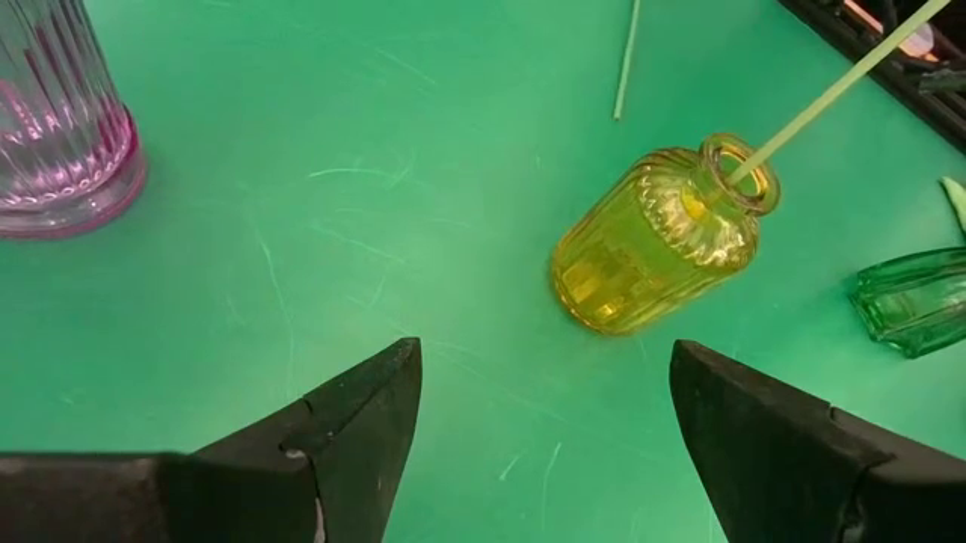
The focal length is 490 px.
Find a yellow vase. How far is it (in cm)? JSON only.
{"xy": [655, 240], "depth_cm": 18.6}
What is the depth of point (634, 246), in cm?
19.4
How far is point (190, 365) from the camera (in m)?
0.17
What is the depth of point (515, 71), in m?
0.31
